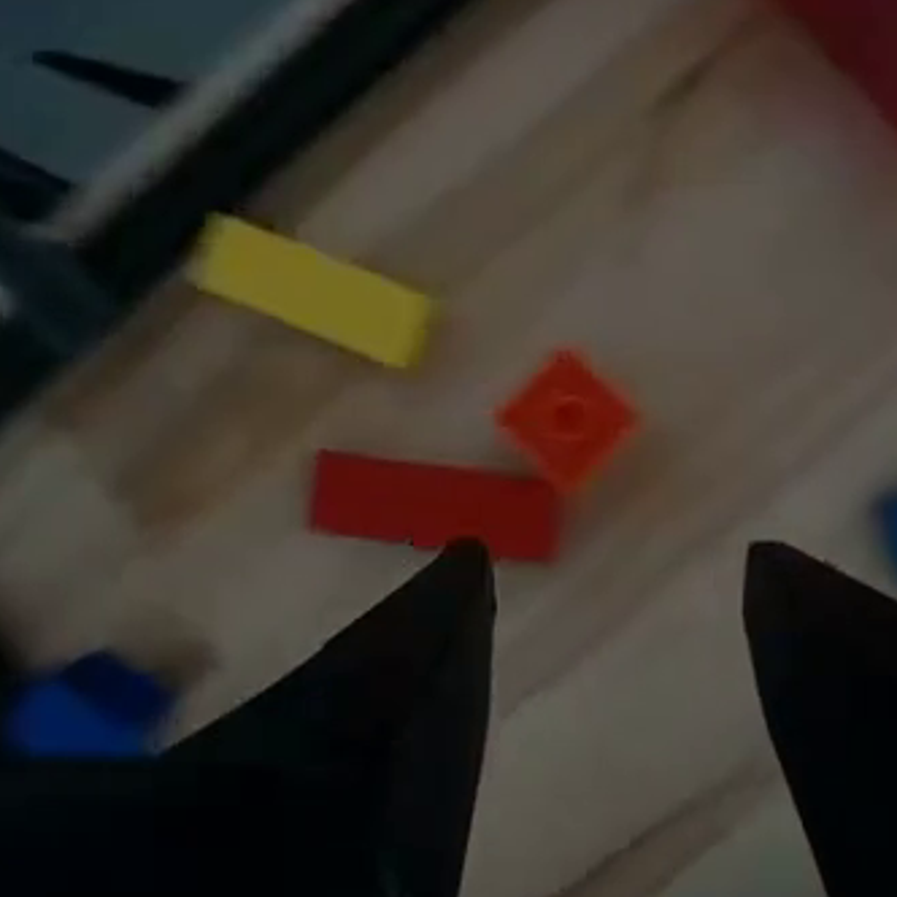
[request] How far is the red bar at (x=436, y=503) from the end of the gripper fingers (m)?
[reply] About 0.157 m
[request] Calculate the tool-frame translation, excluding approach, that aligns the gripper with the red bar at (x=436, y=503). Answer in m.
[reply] Left by 0.044 m, down by 0.053 m
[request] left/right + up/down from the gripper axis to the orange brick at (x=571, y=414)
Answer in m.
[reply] Left by 0.004 m, down by 0.026 m
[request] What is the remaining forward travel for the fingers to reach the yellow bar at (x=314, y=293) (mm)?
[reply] About 167 mm
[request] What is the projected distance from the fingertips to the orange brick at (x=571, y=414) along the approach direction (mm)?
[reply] About 144 mm
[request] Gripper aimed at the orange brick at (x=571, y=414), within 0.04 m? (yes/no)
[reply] Yes
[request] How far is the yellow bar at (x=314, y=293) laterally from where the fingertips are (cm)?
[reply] Left by 8.2 cm
